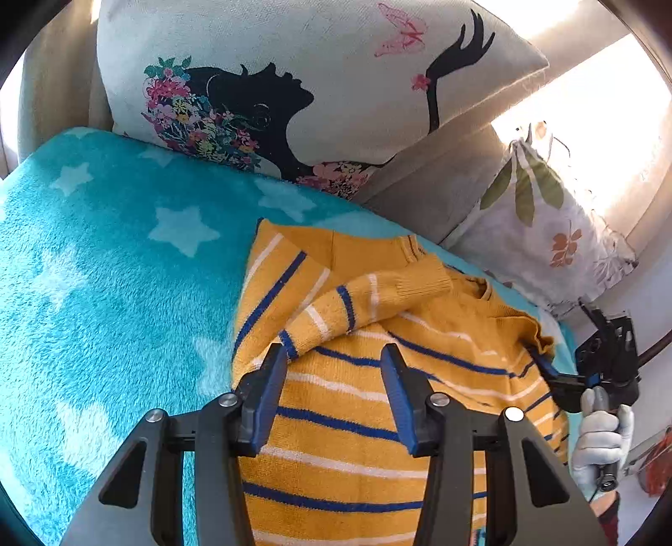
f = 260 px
As far as I can tell, the small yellow sweater at (x=357, y=378) is 14 centimeters from the camera.
The range from the camera to the leaf-print pillow at (x=546, y=235) is 26 centimeters.
Going straight from the point at (x=219, y=402) to the small yellow sweater at (x=357, y=378) covers 8 centimeters.
Between the point at (x=438, y=339) and the point at (x=520, y=302), the one lying at greater depth is the point at (x=520, y=302).
